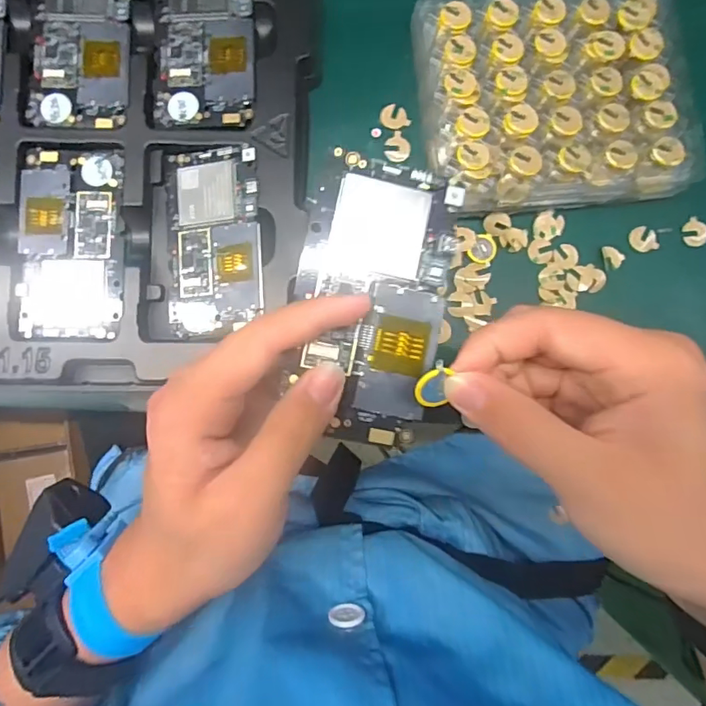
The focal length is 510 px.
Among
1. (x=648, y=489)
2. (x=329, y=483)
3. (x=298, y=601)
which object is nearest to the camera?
(x=648, y=489)

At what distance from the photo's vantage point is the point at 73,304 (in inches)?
12.97

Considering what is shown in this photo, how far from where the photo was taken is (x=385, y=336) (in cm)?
22.9

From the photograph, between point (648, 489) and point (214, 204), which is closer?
point (648, 489)

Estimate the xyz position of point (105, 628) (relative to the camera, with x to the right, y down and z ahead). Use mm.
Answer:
(-111, 123, 226)

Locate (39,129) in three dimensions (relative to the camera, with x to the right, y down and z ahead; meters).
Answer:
(-0.212, -0.151, 0.329)

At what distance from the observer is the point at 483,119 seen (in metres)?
0.318

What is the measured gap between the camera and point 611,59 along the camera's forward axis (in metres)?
0.331

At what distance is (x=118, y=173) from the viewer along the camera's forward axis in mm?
332

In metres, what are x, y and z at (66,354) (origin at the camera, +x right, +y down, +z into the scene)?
(-0.185, 0.001, 0.319)

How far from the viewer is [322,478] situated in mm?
458

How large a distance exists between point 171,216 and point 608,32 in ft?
1.025

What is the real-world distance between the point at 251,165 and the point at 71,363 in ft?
0.567

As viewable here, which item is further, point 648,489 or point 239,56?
point 239,56

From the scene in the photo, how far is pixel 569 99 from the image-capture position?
33.4cm

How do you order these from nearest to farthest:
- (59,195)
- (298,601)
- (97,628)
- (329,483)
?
(97,628), (298,601), (59,195), (329,483)

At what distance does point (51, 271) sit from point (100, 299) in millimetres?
37

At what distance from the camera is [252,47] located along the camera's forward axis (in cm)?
33.2

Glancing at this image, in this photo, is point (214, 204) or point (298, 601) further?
point (214, 204)

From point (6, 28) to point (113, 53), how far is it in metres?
0.073

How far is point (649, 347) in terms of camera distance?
7.66 inches

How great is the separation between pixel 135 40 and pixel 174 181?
0.100m

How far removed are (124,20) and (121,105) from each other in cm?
6.0
